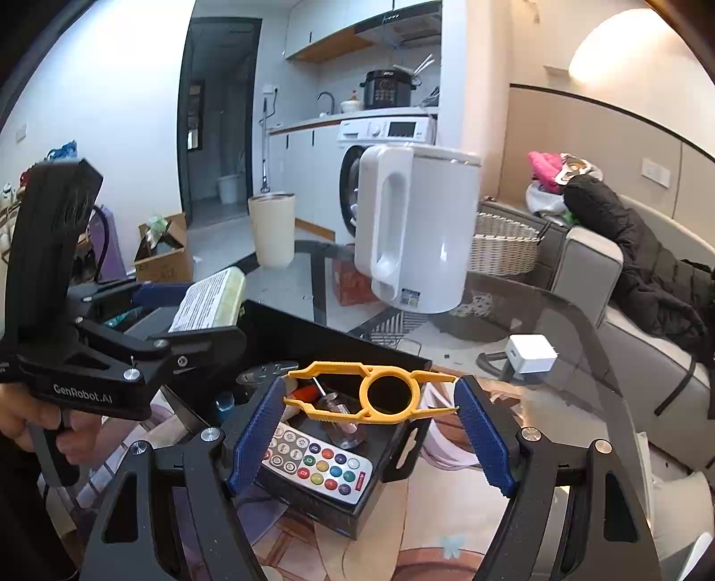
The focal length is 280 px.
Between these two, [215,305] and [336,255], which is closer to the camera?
[215,305]

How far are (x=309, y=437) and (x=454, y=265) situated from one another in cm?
27.6

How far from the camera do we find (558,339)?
33.9 cm

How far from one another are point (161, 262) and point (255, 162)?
144.7 cm

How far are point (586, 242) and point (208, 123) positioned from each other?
491.4 cm

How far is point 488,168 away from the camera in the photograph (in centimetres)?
116.7

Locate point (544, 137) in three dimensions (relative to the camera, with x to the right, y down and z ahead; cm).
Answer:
(91.0, -90.7, 101.4)

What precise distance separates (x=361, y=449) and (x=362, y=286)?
0.281 metres

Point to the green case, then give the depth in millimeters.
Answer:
(209,296), 157 millimeters

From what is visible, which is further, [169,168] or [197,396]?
[169,168]

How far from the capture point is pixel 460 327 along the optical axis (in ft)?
1.153

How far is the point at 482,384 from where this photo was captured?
26.1 cm

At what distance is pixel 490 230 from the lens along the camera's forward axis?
3.393 feet

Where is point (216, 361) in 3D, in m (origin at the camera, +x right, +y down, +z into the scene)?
(-0.079, 0.026, 0.123)

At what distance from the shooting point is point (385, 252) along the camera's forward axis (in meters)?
0.336

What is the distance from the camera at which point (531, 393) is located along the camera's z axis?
0.826 feet

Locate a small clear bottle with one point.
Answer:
(347, 433)

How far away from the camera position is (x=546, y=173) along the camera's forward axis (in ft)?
2.844
